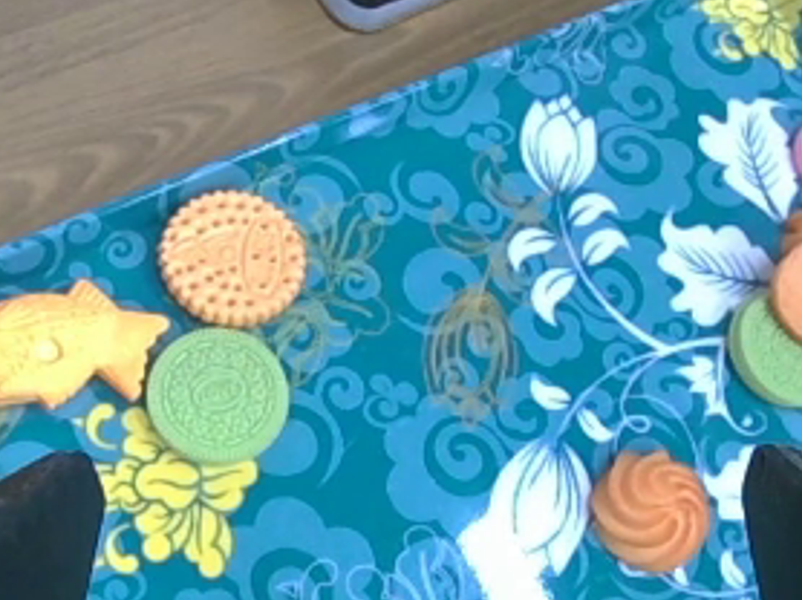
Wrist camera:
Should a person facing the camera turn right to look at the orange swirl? no
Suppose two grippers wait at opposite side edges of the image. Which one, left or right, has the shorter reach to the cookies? left
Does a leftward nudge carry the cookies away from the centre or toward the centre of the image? away from the centre
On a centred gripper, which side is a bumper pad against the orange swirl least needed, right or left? left
